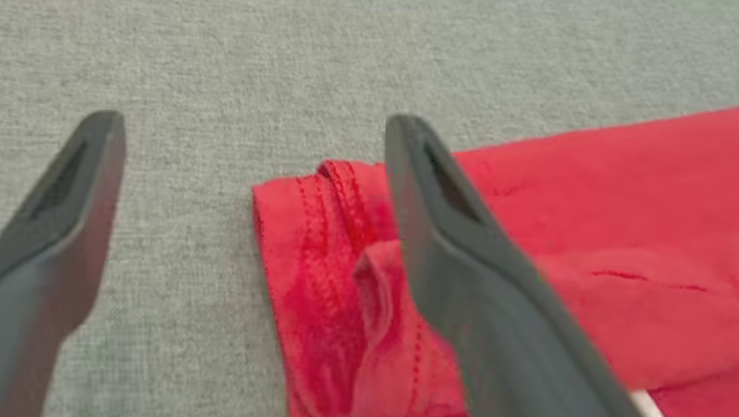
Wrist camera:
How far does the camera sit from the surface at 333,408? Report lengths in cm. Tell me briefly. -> 15.3 centimeters from the camera.
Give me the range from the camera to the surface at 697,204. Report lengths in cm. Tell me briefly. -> Close to 23.2 centimeters.
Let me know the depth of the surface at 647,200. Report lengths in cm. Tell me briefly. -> Around 22.3 centimeters.
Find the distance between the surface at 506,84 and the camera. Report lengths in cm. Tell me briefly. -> Depth: 24.2 centimeters.
